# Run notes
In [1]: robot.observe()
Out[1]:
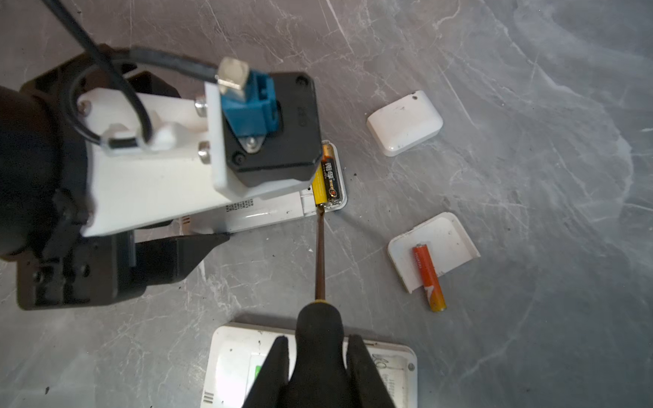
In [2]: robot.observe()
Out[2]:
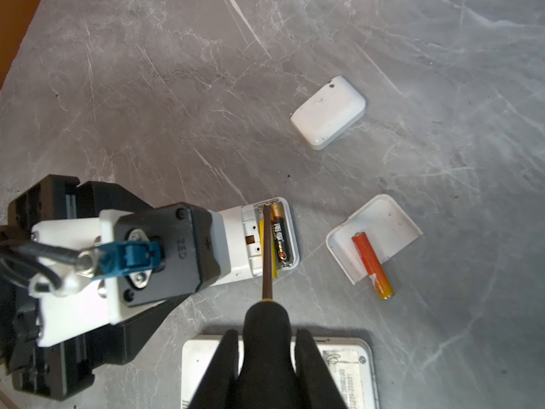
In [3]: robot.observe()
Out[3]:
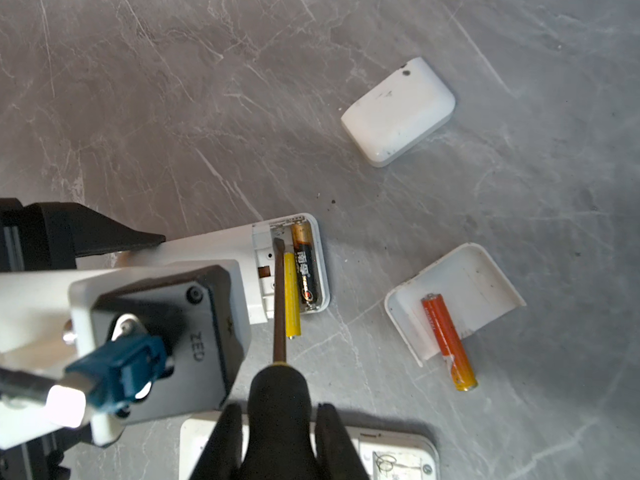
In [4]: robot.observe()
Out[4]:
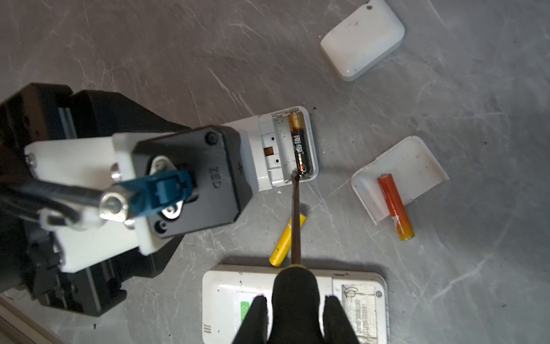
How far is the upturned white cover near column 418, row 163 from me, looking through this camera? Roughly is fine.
The upturned white cover near column 418, row 163 sits about 171 mm away.
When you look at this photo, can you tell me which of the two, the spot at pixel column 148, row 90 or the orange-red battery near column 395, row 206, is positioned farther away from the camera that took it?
The spot at pixel column 148, row 90 is deeper.
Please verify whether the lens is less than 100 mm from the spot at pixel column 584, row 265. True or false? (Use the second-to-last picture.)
False.
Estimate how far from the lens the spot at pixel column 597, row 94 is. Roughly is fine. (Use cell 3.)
183 mm.
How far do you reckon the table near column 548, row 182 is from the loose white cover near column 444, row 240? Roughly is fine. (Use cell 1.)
It's about 94 mm.
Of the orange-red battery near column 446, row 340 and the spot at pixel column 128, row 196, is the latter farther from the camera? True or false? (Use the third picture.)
True.
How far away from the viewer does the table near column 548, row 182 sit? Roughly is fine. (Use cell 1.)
I'd say 200 mm.
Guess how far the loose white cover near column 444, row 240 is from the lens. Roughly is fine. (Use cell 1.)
The loose white cover near column 444, row 240 sits about 190 mm away.
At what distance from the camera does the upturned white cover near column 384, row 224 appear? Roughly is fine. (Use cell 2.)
About 186 mm.
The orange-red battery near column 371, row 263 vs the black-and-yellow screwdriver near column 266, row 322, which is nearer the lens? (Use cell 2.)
The black-and-yellow screwdriver, by the look of it.
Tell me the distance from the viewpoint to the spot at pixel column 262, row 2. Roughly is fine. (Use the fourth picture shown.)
Its depth is about 221 mm.
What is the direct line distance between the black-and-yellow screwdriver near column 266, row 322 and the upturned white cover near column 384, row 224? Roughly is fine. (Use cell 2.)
Approximately 131 mm.
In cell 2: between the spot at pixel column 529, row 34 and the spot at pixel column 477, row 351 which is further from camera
Farther: the spot at pixel column 529, row 34
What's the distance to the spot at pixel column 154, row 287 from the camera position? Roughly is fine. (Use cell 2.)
Close to 90 mm.
